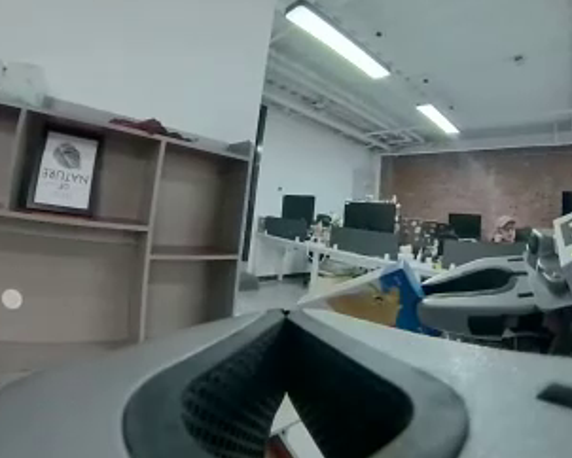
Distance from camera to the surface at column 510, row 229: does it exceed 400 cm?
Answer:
no
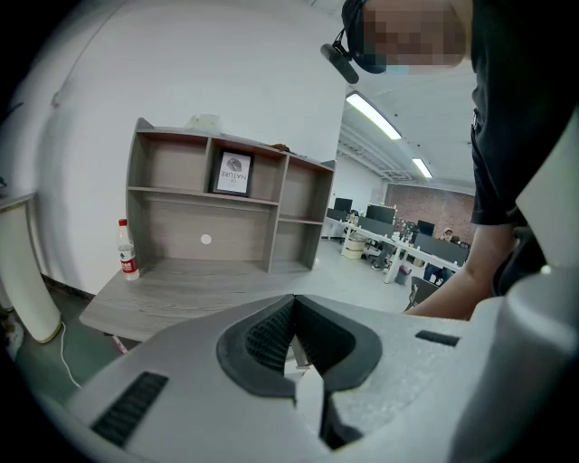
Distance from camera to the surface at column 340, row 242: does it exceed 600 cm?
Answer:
no
